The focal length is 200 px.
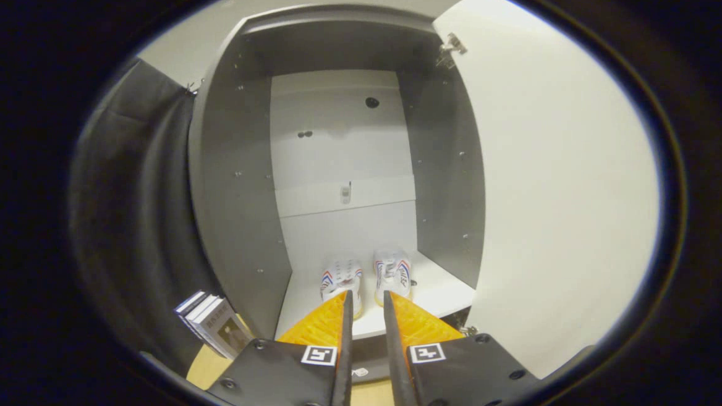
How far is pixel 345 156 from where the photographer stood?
0.47 meters

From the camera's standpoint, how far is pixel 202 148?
144 millimetres

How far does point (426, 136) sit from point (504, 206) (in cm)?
26.1

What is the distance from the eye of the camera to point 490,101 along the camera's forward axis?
0.19 meters

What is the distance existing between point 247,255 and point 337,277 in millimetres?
192

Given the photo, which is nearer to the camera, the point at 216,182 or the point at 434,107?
the point at 216,182

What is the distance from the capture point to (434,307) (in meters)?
0.26

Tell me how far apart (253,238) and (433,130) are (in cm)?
39.5

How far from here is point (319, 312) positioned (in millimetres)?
106

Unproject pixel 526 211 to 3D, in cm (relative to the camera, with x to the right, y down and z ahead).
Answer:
(19.0, 0.8, 17.7)

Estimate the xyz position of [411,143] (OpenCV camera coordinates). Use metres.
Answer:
(0.126, -0.175, 0.485)

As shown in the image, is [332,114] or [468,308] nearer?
[468,308]

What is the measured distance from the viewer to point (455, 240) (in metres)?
0.35

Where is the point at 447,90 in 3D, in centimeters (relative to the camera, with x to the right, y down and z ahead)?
(15.0, -23.2, 28.2)

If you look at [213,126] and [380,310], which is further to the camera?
[380,310]

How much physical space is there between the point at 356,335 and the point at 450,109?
1.419 feet

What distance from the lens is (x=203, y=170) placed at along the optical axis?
0.15 m

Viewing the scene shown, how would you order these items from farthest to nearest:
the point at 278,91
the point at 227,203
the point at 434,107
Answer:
the point at 278,91 > the point at 434,107 > the point at 227,203

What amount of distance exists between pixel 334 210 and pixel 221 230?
0.32 meters

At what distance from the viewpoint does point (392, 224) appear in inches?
20.24

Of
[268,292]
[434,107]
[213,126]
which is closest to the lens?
[213,126]

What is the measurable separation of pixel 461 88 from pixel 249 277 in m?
0.44

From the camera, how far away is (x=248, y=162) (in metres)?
0.28
